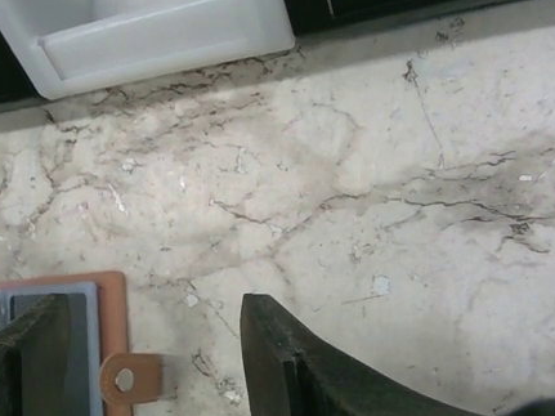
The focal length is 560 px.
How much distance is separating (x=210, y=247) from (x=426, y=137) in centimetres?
10.0

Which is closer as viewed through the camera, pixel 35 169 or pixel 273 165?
pixel 273 165

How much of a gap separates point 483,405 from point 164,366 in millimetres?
132

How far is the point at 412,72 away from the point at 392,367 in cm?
11.5

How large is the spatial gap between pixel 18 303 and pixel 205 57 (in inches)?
6.17

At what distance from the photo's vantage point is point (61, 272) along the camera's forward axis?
27.4 centimetres

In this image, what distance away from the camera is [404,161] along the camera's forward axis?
23.0 centimetres

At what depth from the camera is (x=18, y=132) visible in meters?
0.291

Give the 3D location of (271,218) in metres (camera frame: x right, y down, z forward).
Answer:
(-0.004, 0.005, 0.244)

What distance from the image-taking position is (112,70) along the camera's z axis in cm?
23.7

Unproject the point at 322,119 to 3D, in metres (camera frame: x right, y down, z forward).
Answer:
(0.018, -0.037, 0.242)

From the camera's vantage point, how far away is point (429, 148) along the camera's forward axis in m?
0.228

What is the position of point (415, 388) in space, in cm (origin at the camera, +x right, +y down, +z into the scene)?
(5.1, 6.9, 22.0)

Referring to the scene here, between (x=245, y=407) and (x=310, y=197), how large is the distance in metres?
0.095

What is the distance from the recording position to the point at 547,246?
0.213 metres

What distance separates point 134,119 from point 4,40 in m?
0.069

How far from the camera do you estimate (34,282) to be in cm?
27.5

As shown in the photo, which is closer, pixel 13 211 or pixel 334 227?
pixel 334 227

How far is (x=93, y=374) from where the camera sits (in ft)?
0.812

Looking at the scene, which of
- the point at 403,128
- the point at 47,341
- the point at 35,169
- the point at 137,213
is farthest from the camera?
the point at 35,169

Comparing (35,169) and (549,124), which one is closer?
(549,124)

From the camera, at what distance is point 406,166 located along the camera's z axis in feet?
0.754

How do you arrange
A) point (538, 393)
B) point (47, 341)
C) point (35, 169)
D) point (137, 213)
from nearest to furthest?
1. point (47, 341)
2. point (538, 393)
3. point (137, 213)
4. point (35, 169)
